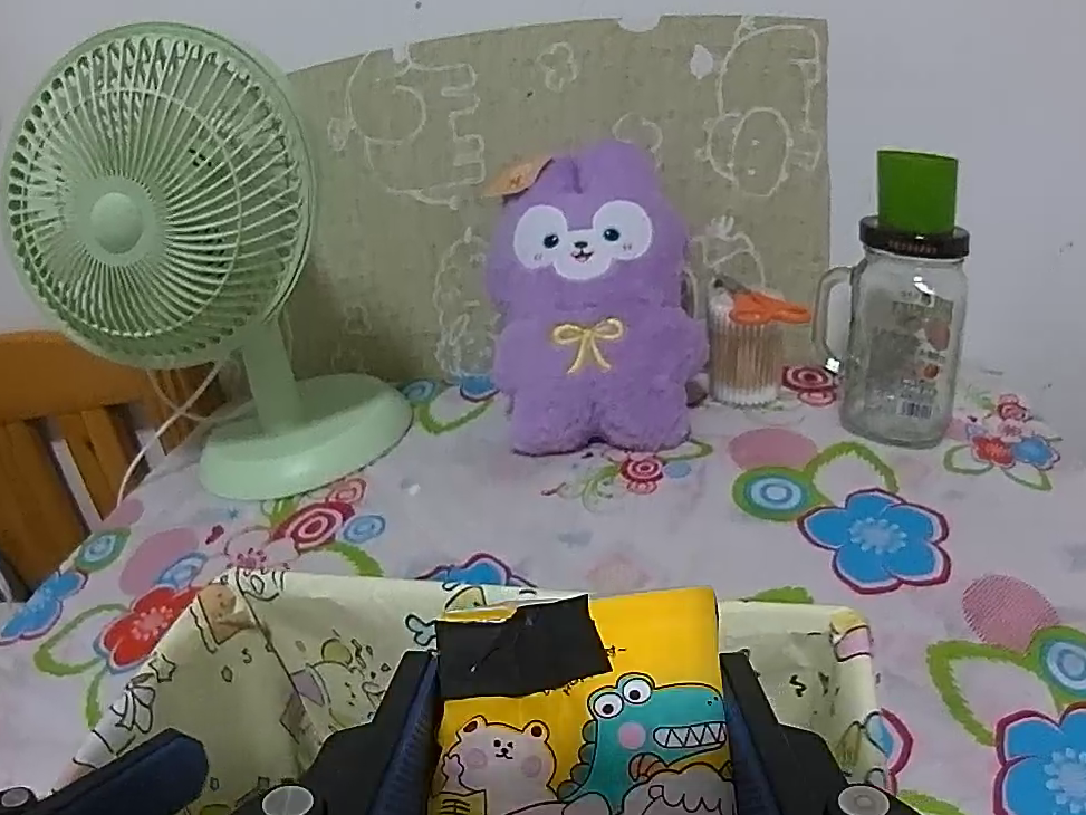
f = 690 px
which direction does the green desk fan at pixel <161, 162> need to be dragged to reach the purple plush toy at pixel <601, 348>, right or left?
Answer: right
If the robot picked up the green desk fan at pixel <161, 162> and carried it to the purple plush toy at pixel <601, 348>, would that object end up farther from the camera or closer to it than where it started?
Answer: farther
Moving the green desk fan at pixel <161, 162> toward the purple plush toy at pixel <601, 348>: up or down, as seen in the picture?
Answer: down
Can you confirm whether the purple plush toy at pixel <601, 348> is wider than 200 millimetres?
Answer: no
